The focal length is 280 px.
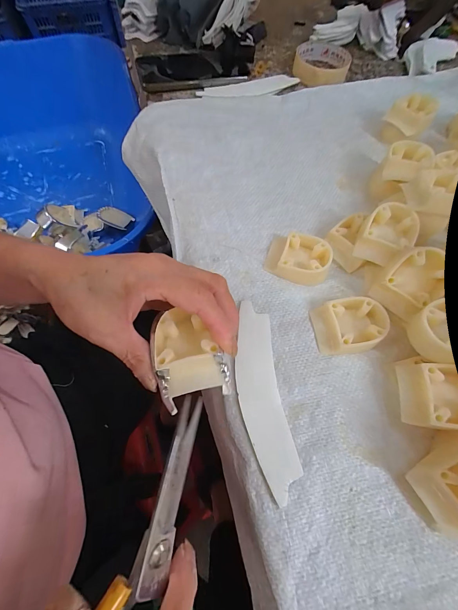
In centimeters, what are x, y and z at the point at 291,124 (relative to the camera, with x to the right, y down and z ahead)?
(8.7, -24.9, 38.4)

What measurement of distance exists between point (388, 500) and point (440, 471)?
4.4 centimetres

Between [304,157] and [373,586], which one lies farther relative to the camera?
[304,157]

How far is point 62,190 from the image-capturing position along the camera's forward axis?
25.85 inches

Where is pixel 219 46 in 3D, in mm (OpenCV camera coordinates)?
(-15, -416, 447)

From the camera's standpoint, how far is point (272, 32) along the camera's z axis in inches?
23.75

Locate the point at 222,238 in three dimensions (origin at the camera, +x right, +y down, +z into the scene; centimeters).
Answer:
(-0.6, -7.1, 29.5)

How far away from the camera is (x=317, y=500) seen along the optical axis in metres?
0.203

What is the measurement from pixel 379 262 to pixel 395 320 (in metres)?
0.058

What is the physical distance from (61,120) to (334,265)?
0.797 metres

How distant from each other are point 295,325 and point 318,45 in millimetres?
514

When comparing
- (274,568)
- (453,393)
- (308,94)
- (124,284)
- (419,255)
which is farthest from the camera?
(308,94)

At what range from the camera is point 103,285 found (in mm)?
168

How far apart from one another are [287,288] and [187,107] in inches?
11.63

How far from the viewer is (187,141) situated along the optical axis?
0.350 m

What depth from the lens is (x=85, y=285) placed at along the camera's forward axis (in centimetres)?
17.1

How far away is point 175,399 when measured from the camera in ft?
0.575

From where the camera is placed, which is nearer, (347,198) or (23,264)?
(23,264)

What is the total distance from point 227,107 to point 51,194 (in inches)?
19.47

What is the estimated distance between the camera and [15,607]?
0.552 ft

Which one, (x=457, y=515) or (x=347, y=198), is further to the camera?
(x=347, y=198)

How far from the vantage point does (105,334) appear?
0.175 m

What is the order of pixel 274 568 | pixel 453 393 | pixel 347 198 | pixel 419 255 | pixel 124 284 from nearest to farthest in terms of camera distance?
pixel 124 284, pixel 274 568, pixel 453 393, pixel 419 255, pixel 347 198
